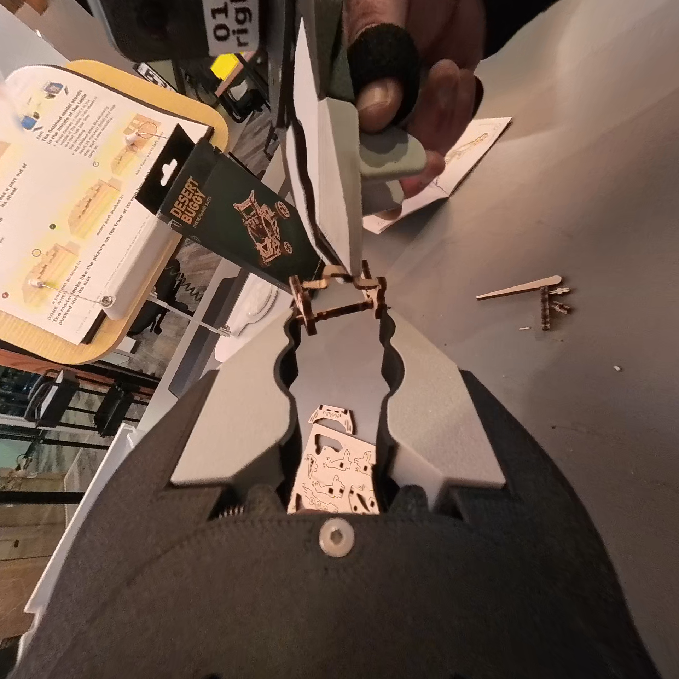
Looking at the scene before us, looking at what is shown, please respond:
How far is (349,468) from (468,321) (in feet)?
0.50

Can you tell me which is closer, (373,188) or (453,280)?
(373,188)

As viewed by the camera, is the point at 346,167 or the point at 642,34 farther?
the point at 642,34

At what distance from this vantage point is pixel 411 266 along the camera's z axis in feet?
0.93

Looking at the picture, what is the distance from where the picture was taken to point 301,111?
0.13m

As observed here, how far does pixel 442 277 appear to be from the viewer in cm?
25.6

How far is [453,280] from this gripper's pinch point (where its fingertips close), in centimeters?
14.3

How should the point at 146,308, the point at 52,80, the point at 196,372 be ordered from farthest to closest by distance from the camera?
the point at 146,308
the point at 196,372
the point at 52,80

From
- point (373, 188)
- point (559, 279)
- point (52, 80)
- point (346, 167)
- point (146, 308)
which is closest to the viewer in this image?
point (346, 167)

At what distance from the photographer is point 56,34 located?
12.133 feet

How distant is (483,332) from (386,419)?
6.69 inches

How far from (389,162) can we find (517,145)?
0.22 metres

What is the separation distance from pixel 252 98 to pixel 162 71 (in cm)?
306.6

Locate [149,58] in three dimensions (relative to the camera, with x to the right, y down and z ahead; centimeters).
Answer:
(-9.8, -14.5, 14.7)

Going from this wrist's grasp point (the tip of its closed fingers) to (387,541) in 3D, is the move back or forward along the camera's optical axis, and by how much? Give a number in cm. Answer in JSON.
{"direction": "back", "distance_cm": 10.3}

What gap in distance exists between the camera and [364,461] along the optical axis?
23.1 centimetres

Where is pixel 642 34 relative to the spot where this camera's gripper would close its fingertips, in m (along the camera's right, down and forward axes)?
(0.239, -0.225, 0.073)

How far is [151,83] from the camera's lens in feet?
1.15

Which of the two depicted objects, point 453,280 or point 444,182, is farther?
point 444,182

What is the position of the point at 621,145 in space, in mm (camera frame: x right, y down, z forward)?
(200, -138, 203)

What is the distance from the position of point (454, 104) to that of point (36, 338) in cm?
41.9

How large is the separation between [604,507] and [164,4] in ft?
1.05

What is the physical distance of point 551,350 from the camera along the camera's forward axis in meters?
0.18

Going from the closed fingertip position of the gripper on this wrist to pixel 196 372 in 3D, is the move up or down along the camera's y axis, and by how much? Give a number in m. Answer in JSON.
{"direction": "down", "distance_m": 0.075}

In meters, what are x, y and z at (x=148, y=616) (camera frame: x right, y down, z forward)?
(-0.027, 0.040, 0.041)

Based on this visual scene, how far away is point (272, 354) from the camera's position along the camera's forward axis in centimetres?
10.0

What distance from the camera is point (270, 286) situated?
0.44 m
